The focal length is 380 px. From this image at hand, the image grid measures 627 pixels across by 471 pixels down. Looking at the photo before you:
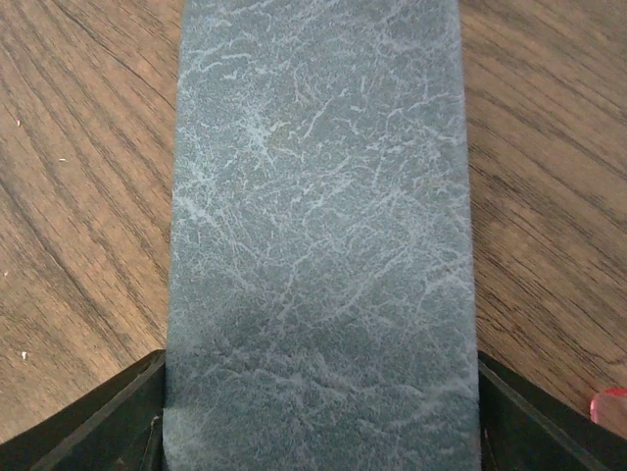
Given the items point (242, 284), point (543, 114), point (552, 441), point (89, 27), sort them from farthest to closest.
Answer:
point (89, 27) > point (543, 114) > point (242, 284) > point (552, 441)

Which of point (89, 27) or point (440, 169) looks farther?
point (89, 27)

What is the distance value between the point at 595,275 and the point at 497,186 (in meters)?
0.034

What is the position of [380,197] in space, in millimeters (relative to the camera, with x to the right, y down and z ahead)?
(14, -8, 78)

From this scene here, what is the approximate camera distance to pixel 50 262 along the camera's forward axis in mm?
130

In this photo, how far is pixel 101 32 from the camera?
13.7 centimetres

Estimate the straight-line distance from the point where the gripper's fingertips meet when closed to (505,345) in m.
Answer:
0.051

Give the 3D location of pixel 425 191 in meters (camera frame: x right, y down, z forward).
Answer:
(0.023, -0.009, 0.077)

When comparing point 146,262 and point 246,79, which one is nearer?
point 246,79

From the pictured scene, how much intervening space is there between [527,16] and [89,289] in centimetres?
16.1

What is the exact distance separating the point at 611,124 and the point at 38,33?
19.4 centimetres

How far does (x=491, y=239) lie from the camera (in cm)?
10.6

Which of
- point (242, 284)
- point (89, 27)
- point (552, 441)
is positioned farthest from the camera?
point (89, 27)

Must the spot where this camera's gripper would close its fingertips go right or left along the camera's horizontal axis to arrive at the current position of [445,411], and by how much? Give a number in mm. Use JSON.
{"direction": "right", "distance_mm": 24}

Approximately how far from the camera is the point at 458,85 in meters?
0.079

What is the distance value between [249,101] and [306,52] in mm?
17

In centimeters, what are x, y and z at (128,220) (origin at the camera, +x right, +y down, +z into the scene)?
(-6.1, -0.5, 12.6)

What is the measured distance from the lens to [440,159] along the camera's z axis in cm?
7.8

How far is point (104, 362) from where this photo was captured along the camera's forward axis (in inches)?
4.80

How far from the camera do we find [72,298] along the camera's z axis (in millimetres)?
127

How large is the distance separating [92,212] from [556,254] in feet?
0.472

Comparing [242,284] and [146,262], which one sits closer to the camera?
[242,284]

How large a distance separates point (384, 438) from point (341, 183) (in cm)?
5.1

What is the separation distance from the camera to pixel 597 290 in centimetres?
9.9

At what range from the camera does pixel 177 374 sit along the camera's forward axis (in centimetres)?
8.1

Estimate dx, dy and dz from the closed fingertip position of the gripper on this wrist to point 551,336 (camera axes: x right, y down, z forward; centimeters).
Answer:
(6.2, -0.8, 0.5)

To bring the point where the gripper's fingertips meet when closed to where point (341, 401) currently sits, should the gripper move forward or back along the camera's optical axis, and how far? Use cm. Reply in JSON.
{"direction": "back", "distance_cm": 2.0}
